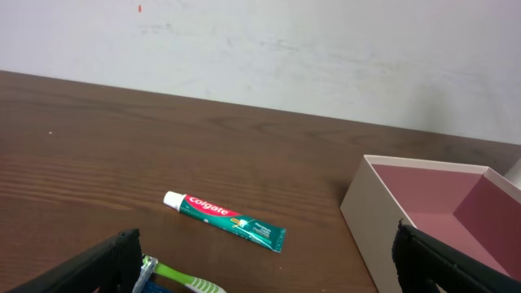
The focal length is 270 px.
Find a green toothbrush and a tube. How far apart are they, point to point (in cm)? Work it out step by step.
Green toothbrush: at (164, 269), depth ≈ 24.4 cm
Tube: at (264, 234), depth ≈ 29.6 cm
Gap in the image plane ≈ 9.5 cm
Depth gap = 29.6 − 24.4 = 5.2 cm
Straight-line distance = √(gap in the image plane² + depth gap²) = √(9.5² + 5.2²) = 10.8 cm
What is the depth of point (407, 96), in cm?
61.9
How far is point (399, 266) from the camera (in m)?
0.091
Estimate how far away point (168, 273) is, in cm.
24.1
